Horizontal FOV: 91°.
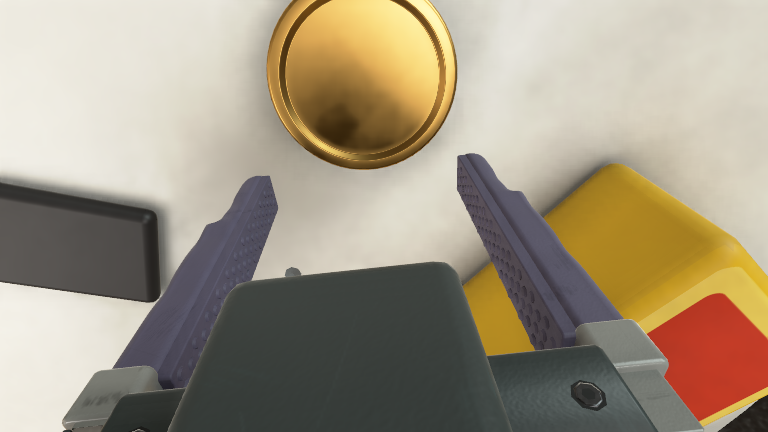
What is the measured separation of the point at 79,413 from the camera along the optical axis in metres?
0.07

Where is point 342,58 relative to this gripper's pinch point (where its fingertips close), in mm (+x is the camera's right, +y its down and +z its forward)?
(-8, -45, -24)

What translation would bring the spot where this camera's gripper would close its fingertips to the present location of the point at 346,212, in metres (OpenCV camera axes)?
(-0.015, 0.013, 0.061)

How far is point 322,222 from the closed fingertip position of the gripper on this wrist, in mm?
73

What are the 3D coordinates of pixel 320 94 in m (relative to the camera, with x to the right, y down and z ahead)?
(-0.025, -0.048, 0.150)

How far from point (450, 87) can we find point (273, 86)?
0.227ft

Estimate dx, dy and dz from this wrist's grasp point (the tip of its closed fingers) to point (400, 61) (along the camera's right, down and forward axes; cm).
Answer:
(1.5, -4.5, -2.2)

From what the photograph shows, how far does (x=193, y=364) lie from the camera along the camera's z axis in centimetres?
8.6

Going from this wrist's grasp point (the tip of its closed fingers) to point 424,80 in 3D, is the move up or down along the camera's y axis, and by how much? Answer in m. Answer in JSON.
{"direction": "up", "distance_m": 0.039}

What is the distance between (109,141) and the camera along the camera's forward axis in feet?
0.65

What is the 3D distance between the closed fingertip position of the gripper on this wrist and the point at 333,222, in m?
0.07

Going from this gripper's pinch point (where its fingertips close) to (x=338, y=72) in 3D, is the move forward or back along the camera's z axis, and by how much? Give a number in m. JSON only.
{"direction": "back", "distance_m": 0.021}

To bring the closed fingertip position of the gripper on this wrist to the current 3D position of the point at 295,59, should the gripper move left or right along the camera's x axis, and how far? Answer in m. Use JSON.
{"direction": "left", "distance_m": 0.025}

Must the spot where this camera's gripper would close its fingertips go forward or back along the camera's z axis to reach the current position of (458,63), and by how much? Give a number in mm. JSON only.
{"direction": "forward", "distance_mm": 20}

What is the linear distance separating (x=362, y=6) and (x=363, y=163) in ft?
0.20

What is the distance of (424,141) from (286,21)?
69mm

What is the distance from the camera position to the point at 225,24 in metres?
0.17

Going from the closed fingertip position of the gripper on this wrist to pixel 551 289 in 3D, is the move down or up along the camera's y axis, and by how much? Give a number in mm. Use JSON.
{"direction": "down", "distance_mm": 32}

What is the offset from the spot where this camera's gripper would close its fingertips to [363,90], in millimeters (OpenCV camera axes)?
(0, -35, -17)

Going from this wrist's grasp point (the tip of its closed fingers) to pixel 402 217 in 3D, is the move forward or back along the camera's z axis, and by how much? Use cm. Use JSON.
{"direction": "forward", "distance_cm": 6.5}
